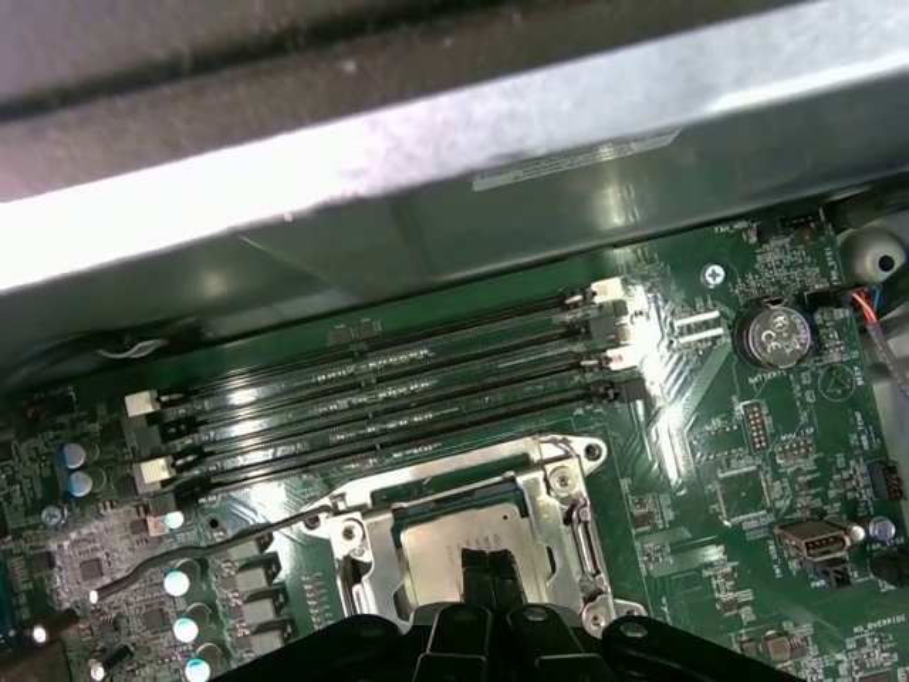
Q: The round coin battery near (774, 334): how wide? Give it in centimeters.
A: Just about 2.4 centimeters.
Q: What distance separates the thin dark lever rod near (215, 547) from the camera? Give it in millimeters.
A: The depth is 181 millimeters.
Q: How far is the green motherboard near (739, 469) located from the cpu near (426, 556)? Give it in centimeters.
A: That's roughly 10.6 centimeters.
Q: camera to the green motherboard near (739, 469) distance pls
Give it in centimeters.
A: It's roughly 18.4 centimeters from the lens.
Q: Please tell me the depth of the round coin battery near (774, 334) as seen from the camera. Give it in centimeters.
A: Roughly 17.9 centimeters.
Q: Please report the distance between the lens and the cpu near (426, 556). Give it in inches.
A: Roughly 6.9 inches from the viewpoint.
